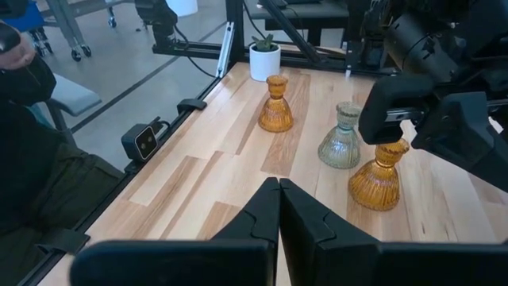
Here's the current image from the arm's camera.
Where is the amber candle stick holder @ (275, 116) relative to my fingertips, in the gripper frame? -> 0.028 metres right, 0.062 metres down, 0.364 metres forward
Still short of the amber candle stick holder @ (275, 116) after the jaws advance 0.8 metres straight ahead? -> No
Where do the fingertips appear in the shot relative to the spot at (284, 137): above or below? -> Below
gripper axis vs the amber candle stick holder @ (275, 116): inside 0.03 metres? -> No
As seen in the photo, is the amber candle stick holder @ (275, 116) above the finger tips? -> Yes
